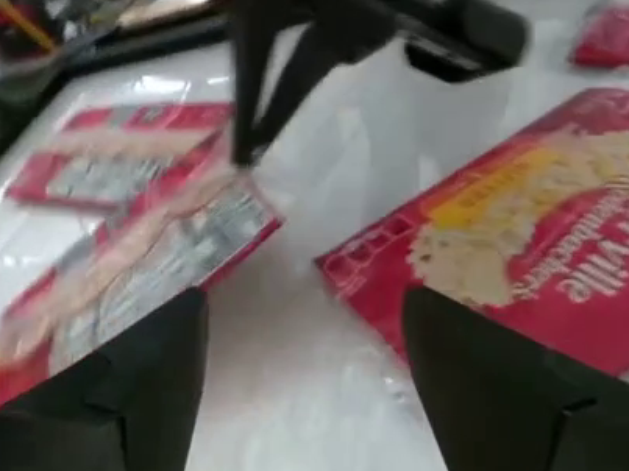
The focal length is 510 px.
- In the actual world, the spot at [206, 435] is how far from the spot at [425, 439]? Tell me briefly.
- I'd say 79 millimetres.
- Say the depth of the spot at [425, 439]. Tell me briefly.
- About 168 millimetres from the camera.
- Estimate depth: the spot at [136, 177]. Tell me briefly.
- Maybe 310 millimetres.
